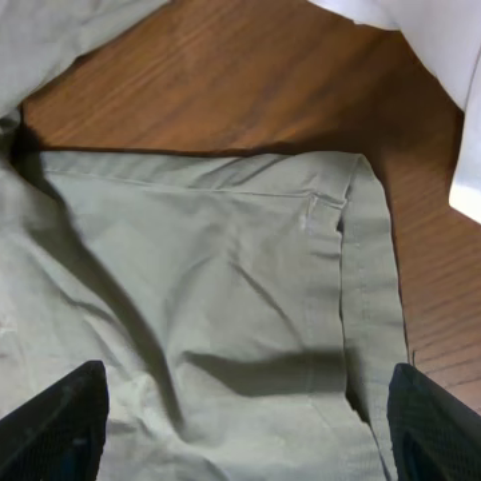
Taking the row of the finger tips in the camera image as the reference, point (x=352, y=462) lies below it.
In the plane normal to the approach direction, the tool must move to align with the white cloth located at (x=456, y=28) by 3.5 inches to the right and 3.0 inches up.
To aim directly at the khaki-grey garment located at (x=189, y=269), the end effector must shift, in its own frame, down.
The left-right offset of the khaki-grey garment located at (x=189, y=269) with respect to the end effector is 1.5 inches to the left.
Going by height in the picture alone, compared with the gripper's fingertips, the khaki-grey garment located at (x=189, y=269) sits higher.
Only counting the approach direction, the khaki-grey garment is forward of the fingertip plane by 6.3 inches.
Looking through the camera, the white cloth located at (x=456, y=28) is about 7.2 inches away.
